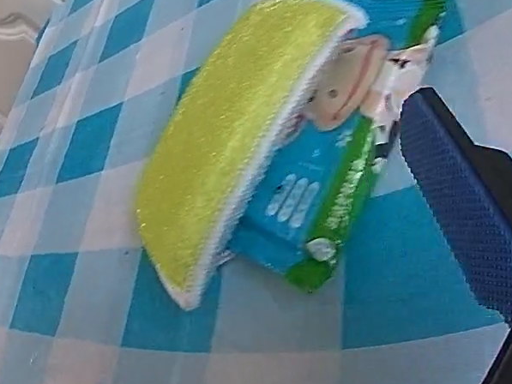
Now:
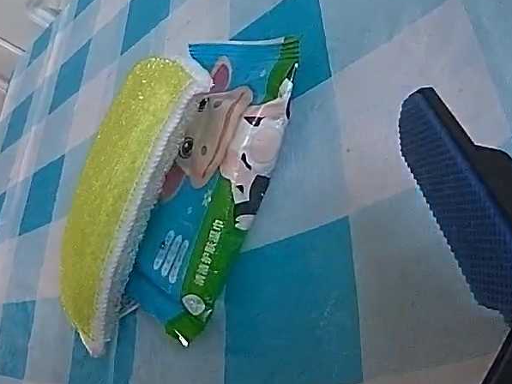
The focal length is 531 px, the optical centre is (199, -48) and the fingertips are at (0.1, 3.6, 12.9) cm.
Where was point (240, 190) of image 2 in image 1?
[381, 131]
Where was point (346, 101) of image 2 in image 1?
[482, 55]
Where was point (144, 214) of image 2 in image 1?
[271, 154]
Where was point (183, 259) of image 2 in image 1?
[312, 202]
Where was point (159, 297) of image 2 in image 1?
[271, 244]
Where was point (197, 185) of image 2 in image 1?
[325, 128]
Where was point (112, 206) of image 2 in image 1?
[240, 141]
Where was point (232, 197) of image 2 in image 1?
[373, 138]
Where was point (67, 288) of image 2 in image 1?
[154, 235]
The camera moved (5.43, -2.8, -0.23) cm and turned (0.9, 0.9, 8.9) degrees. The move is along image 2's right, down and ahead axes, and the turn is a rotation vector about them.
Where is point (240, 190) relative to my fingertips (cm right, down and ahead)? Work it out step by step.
In image 1: (381, 131)
Lens distortion: too large to triangulate
Depth ≈ 16.8 cm
Right of the camera ≈ 1.4 cm
Down from the camera ≈ 8.2 cm
From the fingertips = (right, down, depth) − fingertips = (1.4, 8.2, 16.8) − (0.1, 3.6, 12.9) = (1.3, 4.6, 3.9) cm
Would the fingertips close on that exact spot? no
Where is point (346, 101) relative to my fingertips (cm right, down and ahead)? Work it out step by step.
In image 1: (482, 55)
Lens distortion: too large to triangulate
Depth ≈ 17.4 cm
Right of the camera ≈ 5.1 cm
Down from the camera ≈ 5.2 cm
From the fingertips = (right, down, depth) − fingertips = (5.1, 5.2, 17.4) − (0.1, 3.6, 12.9) = (5.0, 1.6, 4.5) cm
Would the fingertips close on that exact spot? no
